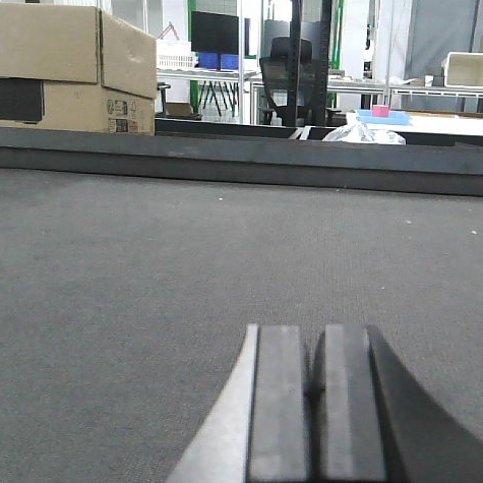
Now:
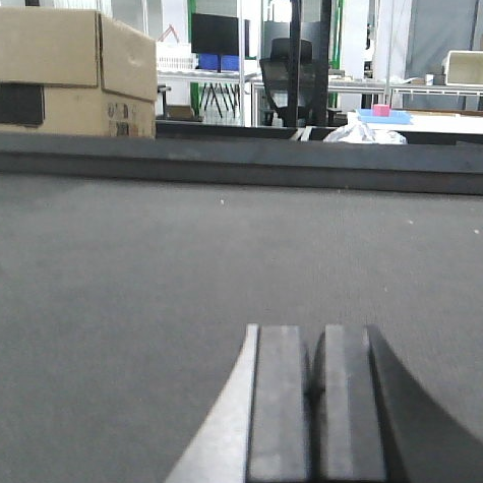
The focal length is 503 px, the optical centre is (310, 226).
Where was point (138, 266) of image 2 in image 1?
[136, 262]
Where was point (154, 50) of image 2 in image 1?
[154, 47]
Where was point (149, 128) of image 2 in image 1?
[149, 125]
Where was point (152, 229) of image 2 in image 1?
[150, 225]
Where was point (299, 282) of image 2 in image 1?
[297, 279]
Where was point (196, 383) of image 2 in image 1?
[193, 378]
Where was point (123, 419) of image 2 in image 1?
[120, 412]
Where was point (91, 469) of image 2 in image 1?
[87, 460]
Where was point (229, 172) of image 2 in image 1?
[228, 170]
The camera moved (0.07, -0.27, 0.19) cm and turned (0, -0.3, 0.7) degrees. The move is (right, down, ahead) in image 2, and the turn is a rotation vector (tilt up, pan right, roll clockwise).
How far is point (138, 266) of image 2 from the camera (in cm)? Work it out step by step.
Same point in image 1: (136, 262)
Lens distortion: small
With the camera's turn undone = (136, 262) rotated by (0, 0.3, -0.7) degrees = (139, 264)
Disparity in y = 264 - 266 = -2 px, too small to triangulate
Depth: about 55.7 cm
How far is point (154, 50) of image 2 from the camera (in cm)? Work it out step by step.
Same point in image 1: (154, 47)
Lens distortion: small
With the camera's turn undone = (154, 47) rotated by (0, 0.3, -0.7) degrees = (155, 49)
Disparity in x = 155 - 154 = 1 px, too small to triangulate
Depth: about 114.4 cm
